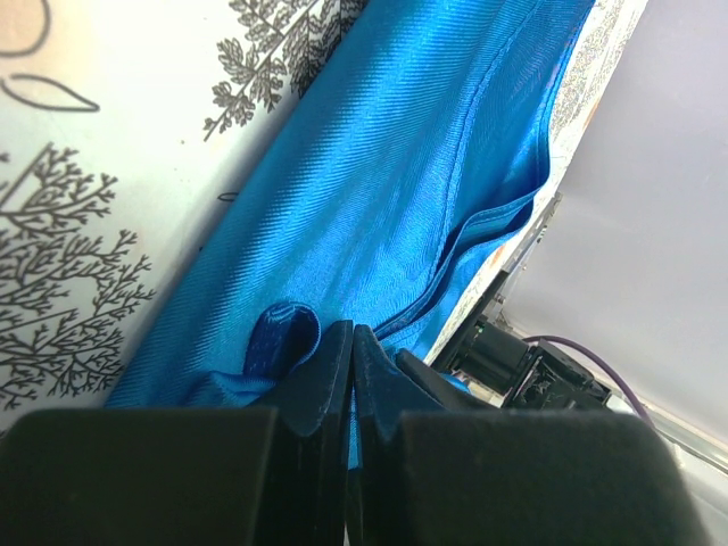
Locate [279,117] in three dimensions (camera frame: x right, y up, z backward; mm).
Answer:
(-13, 28, -78)

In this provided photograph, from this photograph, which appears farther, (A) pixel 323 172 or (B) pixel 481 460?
(A) pixel 323 172

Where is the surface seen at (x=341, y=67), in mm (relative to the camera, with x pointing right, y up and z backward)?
(-2, 39, -83)

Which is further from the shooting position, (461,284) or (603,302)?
(603,302)

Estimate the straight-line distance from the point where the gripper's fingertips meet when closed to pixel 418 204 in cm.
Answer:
4.9

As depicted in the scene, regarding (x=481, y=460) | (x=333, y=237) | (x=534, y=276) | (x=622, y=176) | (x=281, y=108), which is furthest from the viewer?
(x=534, y=276)

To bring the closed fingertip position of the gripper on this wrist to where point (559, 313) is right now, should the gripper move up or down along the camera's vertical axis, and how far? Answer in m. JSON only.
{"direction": "down", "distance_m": 0.043}

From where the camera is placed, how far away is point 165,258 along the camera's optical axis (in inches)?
2.84

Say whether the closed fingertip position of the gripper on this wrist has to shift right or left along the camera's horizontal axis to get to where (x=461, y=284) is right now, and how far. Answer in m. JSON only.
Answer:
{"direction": "right", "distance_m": 0.058}

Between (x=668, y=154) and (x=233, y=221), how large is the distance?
0.604m

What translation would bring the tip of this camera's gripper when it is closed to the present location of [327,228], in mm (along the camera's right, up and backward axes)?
(-5, 30, 40)

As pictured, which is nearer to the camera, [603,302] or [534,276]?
[603,302]

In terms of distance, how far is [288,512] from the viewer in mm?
42

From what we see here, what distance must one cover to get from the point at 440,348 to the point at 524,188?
189mm

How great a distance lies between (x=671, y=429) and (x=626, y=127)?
1.574 feet

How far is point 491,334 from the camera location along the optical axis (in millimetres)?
465

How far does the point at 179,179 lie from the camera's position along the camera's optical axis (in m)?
0.066

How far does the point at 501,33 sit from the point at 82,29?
0.129 m

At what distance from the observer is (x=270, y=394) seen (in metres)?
0.085

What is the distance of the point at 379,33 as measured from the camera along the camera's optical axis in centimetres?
8.5

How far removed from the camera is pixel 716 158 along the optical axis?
0.495 metres

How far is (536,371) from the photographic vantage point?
43.7cm

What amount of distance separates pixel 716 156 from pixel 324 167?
0.588 meters

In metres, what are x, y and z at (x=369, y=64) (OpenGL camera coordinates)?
(0.003, 0.041, -0.086)

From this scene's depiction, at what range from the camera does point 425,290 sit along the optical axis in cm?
20.5

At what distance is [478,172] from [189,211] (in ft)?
0.505

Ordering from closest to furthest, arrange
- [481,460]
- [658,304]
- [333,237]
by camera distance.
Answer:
[481,460] → [333,237] → [658,304]
